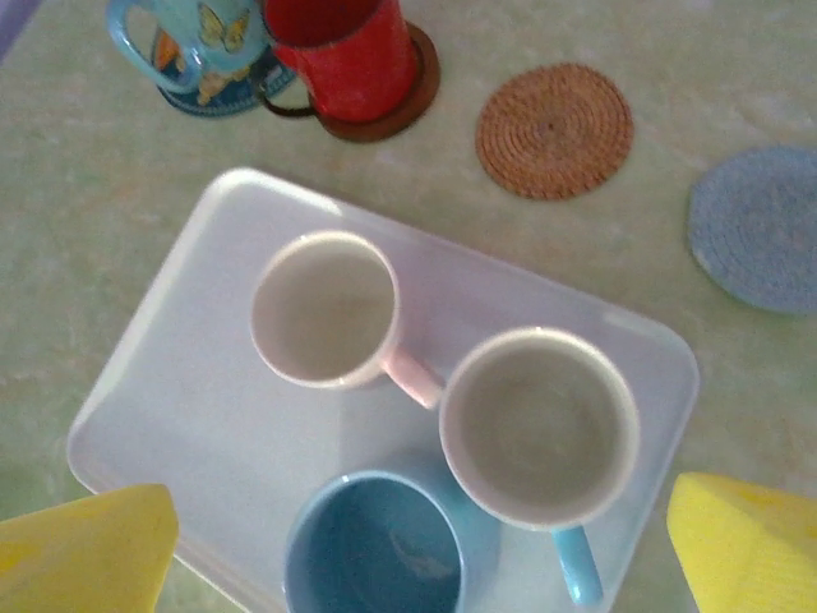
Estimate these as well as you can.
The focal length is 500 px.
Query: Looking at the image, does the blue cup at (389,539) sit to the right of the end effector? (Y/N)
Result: N
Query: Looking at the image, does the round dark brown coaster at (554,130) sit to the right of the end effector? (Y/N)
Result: Y
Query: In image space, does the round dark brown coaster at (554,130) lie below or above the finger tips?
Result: above
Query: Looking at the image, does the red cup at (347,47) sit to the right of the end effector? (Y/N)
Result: N
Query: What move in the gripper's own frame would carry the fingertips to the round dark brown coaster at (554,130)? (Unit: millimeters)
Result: right by 99, up by 39, forward by 302
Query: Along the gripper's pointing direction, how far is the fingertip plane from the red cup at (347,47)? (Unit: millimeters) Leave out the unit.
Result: 279
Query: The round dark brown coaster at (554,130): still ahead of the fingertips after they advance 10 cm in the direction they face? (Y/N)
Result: Y
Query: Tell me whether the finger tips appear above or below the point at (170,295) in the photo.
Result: below
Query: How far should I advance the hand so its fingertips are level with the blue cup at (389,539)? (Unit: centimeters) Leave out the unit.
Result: 15
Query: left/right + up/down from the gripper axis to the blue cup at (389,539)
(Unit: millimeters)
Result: left by 15, down by 185
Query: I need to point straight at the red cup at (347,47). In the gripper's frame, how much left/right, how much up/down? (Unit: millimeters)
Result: left by 42, up by 90
